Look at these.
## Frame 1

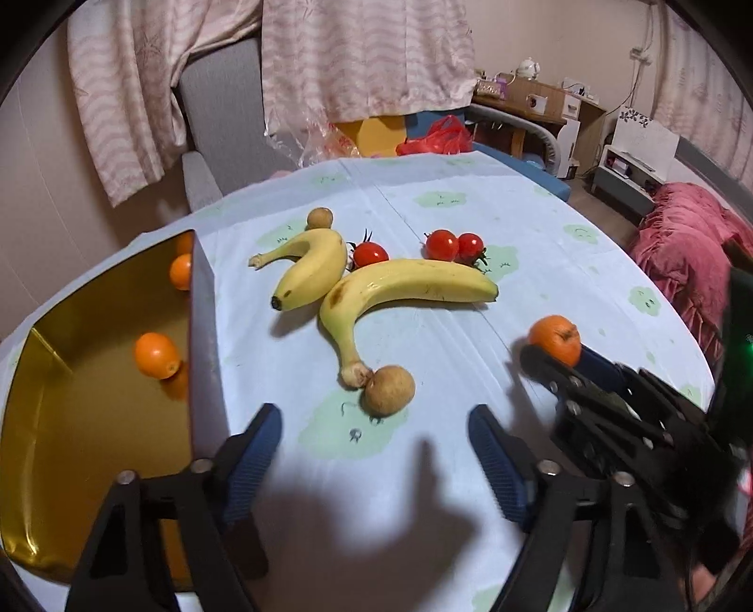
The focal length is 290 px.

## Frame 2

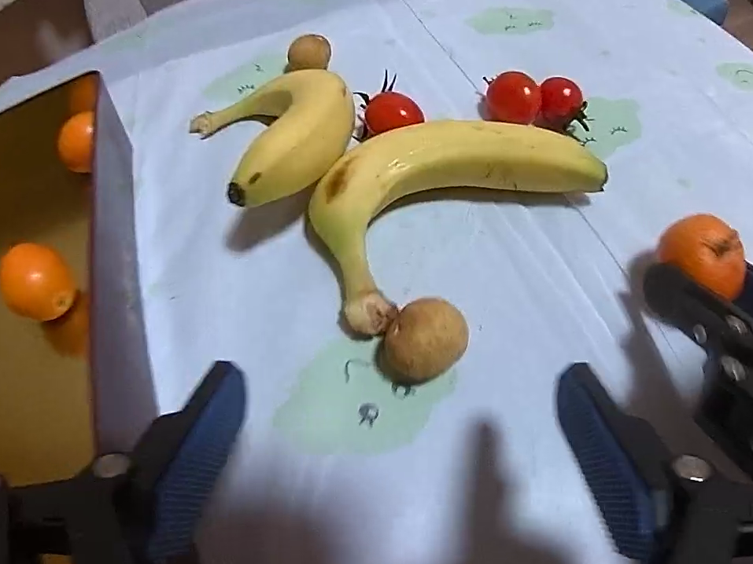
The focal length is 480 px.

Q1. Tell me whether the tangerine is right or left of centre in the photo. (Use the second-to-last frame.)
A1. right

